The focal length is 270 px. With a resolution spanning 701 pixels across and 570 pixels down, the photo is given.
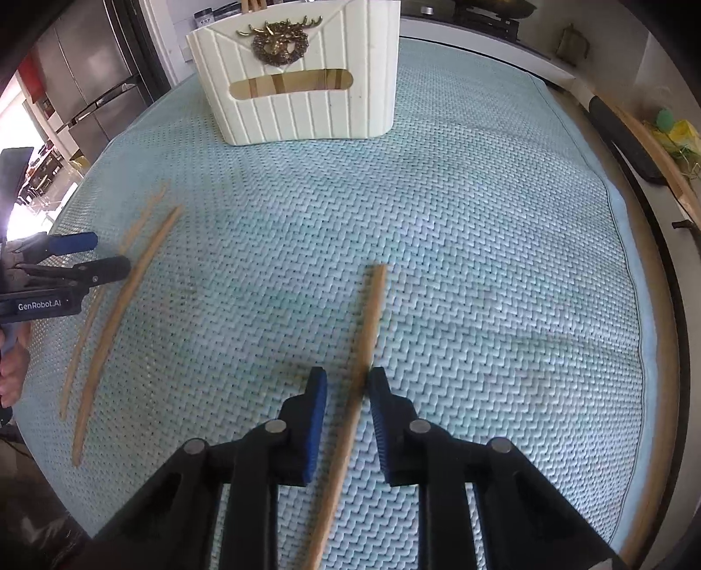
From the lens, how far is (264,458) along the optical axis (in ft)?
0.205

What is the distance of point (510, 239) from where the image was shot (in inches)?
6.03

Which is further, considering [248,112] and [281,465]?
[248,112]

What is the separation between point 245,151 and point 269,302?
0.155m

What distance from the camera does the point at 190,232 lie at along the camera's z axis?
0.543ft

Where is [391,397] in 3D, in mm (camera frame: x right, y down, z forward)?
(17, 35, 96)

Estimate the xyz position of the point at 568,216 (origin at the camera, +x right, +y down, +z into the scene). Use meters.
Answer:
(0.190, -0.074, 0.162)

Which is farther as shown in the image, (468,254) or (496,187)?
(496,187)

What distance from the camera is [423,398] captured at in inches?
4.75

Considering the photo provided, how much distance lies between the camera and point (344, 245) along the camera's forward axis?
154mm

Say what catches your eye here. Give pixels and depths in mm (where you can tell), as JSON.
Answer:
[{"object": "fridge", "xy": [88, 88]}, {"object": "single chopstick", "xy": [364, 360], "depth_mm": 129}]

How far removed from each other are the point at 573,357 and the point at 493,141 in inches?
7.92

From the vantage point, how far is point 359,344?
13.3cm

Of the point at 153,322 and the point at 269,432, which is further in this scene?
the point at 153,322

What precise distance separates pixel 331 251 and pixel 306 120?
0.120 m

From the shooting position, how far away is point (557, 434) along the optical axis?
0.341ft

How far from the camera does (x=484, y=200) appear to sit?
16.5cm

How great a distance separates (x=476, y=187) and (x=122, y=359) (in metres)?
0.278
